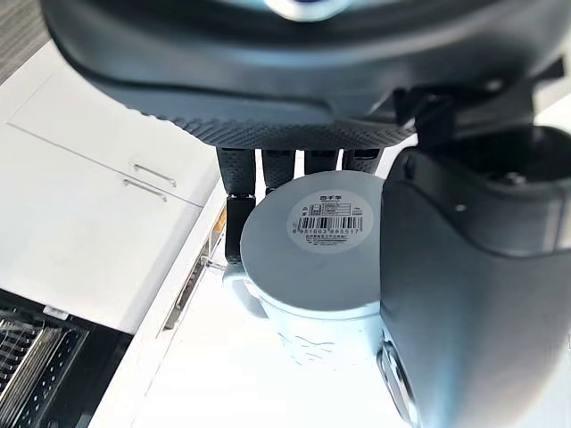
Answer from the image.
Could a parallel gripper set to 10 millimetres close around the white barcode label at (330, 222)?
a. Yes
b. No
b. No
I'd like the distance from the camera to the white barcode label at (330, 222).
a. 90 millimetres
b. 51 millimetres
a. 90 millimetres
